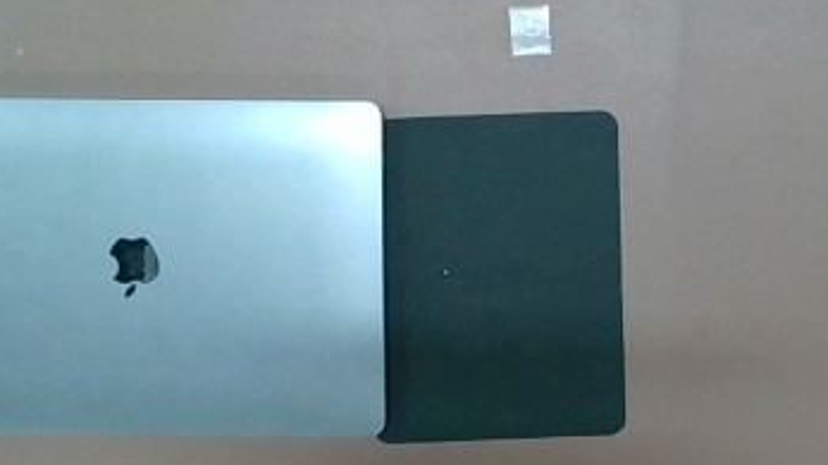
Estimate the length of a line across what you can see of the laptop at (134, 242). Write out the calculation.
Physical size ≈ 20.6 cm
Endpoints: (134, 101), (134, 430)
Size in pixels = 430 - 101 = 329 px
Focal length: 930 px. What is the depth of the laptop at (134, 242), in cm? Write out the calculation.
Depth = focal length * physical size / size in pixels = 930 * 20.6 / 329 = 58.2 cm
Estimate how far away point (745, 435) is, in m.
0.599
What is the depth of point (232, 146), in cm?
56.2
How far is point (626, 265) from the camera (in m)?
0.586
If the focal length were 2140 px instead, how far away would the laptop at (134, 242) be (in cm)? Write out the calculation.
Depth = focal length * physical size / size in pixels = 2140 * 20.6 / 329 = 134.0 cm
